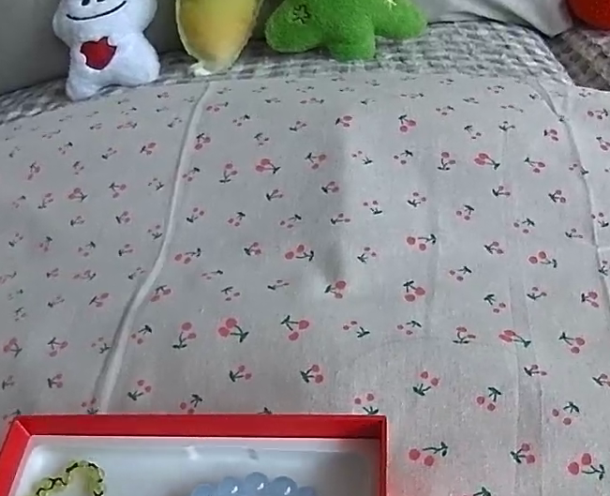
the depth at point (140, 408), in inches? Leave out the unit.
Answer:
11.8
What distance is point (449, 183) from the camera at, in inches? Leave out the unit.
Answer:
15.6
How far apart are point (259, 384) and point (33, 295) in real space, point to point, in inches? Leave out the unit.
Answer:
7.7
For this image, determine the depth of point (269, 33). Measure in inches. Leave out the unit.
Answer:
23.7
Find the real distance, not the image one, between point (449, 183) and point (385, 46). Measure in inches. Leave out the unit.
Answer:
12.0
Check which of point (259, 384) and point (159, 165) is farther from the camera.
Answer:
point (159, 165)
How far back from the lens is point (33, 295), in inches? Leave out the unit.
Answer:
15.1
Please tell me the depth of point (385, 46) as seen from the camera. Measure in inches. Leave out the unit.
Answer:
25.0
